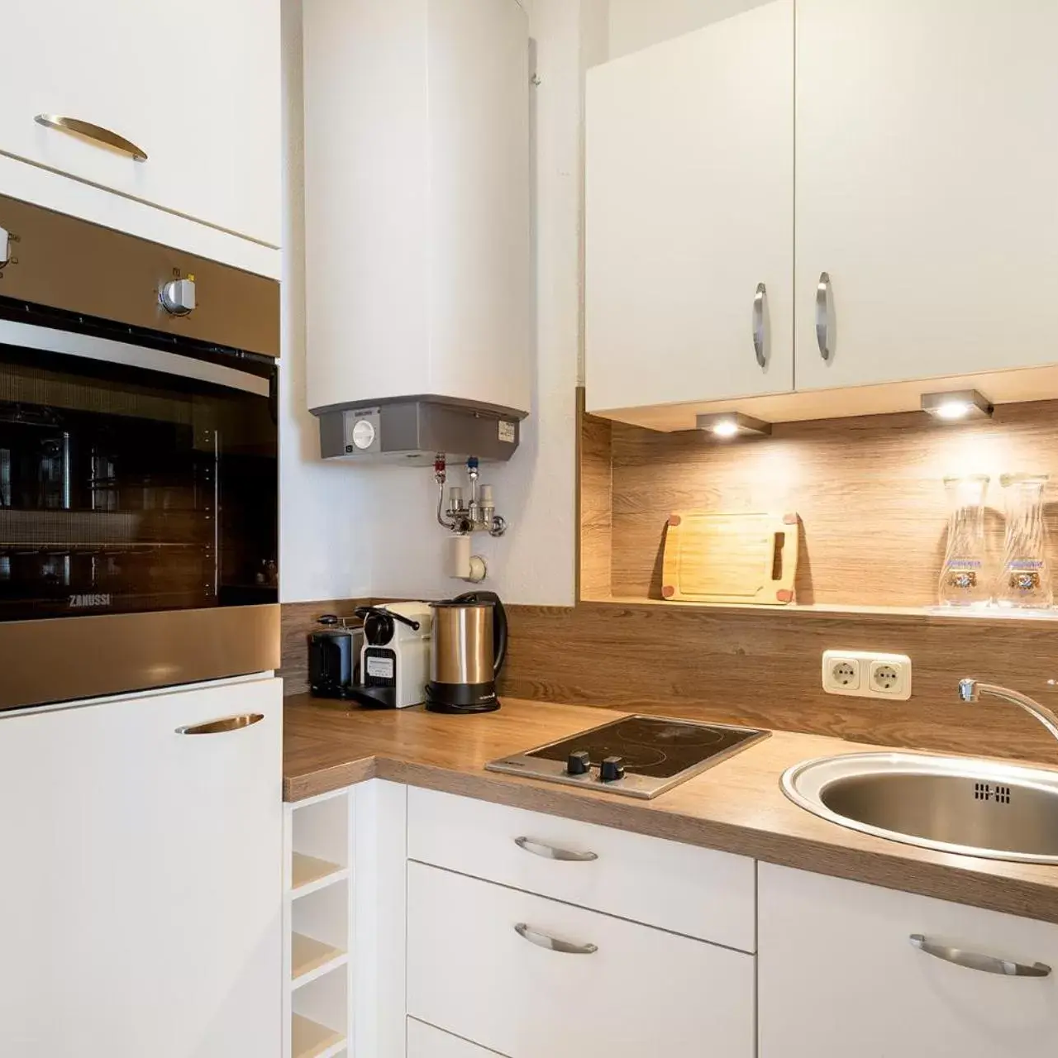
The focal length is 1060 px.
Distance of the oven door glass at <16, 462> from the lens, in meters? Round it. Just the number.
1.3
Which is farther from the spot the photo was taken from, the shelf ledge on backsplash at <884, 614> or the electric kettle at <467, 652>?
electric kettle
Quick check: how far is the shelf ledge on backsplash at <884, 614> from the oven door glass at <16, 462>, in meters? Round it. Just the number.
1.3
